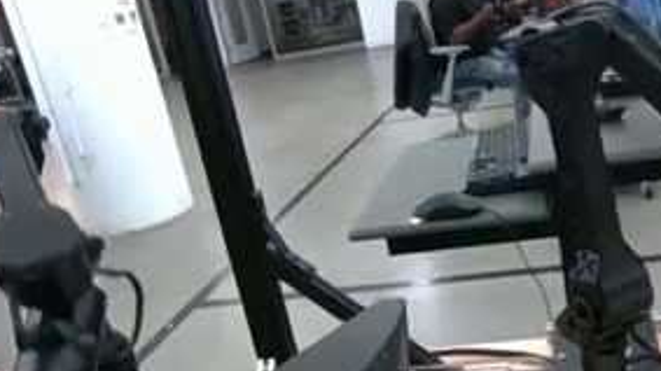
From where the picture was taken, point column 155, row 241 is about 14.2 ft away.
distance from point column 379, row 271 to point column 89, row 159 is roughly 5.7 ft
The camera is separated from point column 89, row 159 by 13.8 ft.
From the lens, point column 358, row 285 is about 10.7 ft away.
Between point column 152, row 141 and point column 211, row 288, the one closer to the camera is point column 211, row 288.
The vector from point column 152, row 141 to point column 211, row 288 has a length of 3.7 ft.
The direct distance between point column 358, row 285 and point column 155, row 241 works out to 4.9 ft.
